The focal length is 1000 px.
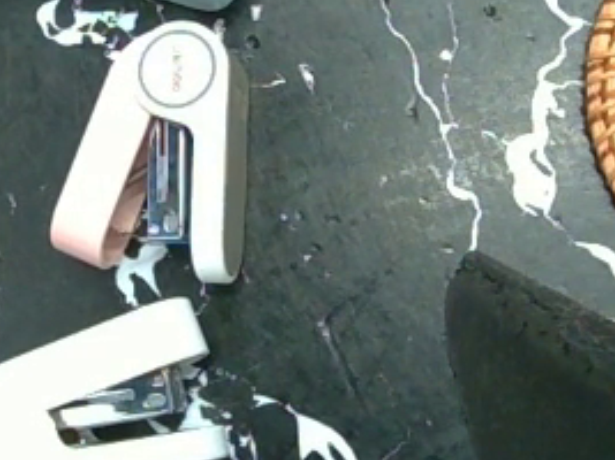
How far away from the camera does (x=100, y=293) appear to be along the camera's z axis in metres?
0.27

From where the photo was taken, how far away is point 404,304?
263mm

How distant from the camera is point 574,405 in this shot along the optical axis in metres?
0.12

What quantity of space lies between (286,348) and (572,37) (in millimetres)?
109

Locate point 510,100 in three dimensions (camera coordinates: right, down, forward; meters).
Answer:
(0.051, -0.034, 0.265)

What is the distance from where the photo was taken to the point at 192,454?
244 mm

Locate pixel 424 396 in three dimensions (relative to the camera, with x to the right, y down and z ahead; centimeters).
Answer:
(2.8, 4.1, 26.0)

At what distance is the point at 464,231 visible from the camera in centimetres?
26.3

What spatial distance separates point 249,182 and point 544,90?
0.262 feet

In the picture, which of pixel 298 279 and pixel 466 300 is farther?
pixel 298 279

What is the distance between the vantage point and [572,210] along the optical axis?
0.856 feet

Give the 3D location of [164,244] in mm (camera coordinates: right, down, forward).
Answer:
(-40, 4, 272)

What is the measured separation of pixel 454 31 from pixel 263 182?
0.212 feet

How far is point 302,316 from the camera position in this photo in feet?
0.87

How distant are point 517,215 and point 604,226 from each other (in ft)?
0.07

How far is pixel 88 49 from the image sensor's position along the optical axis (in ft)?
0.92

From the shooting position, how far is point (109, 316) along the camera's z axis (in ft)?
0.89

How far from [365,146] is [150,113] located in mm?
58

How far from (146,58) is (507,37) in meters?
0.10
